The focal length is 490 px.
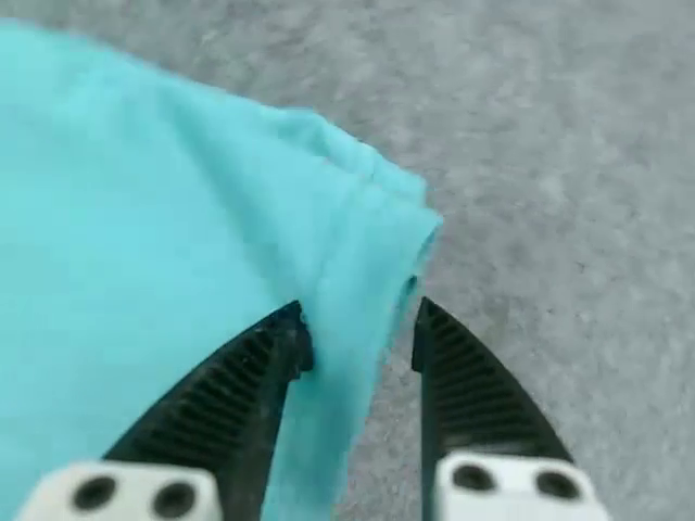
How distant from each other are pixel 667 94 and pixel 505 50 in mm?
90

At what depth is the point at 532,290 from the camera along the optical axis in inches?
9.20

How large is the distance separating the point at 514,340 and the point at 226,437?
184 mm

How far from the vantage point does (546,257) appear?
230 millimetres

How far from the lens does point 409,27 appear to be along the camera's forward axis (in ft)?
0.572

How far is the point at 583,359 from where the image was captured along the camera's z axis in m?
0.262

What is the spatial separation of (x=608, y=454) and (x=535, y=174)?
190 mm

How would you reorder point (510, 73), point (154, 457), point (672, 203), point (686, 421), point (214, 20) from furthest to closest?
1. point (686, 421)
2. point (672, 203)
3. point (510, 73)
4. point (214, 20)
5. point (154, 457)

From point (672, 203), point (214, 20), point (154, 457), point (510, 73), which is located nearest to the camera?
point (154, 457)

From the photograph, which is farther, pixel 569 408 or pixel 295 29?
pixel 569 408

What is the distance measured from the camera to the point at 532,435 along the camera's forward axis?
0.283 ft

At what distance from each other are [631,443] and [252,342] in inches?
11.25

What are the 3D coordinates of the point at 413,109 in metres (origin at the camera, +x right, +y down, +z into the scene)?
(0.027, -0.054, 0.184)

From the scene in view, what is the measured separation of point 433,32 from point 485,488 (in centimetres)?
15.5

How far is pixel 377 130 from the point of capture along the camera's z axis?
0.182 m

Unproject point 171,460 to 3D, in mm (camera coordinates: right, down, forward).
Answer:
(-28, 34, 82)

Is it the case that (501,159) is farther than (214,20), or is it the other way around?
(501,159)

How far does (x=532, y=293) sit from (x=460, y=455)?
0.171 metres

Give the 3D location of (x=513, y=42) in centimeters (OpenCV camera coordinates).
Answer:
(6.5, -8.1, 18.8)

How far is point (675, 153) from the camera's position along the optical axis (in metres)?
0.234

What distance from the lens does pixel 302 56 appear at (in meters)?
0.166

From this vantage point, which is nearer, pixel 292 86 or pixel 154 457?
pixel 154 457

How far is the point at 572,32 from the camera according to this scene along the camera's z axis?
19.5 centimetres
